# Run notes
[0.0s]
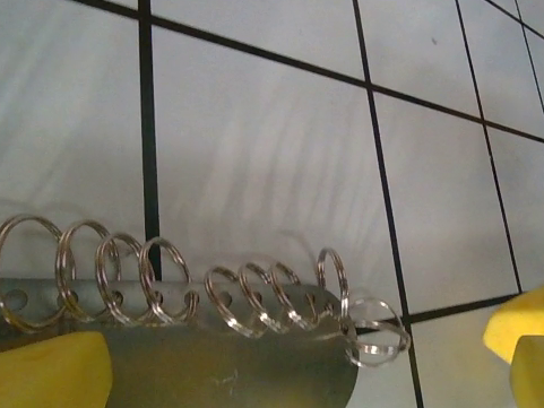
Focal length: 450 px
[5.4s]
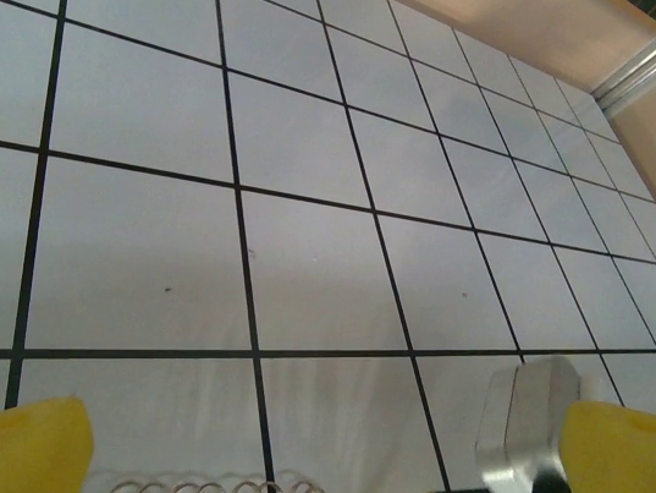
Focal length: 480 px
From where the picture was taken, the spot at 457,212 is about 384 mm away.
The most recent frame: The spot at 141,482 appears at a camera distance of 182 mm.
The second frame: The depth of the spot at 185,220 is 250 mm.
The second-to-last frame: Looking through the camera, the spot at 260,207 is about 144 mm away.
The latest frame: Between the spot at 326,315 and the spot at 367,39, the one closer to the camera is the spot at 326,315.
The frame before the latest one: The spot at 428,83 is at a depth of 224 mm.
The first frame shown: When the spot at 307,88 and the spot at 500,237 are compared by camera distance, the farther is the spot at 500,237.
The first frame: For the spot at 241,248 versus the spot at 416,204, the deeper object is the spot at 416,204.
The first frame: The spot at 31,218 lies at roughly 105 mm from the camera.
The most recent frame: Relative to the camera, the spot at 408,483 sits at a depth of 241 mm.
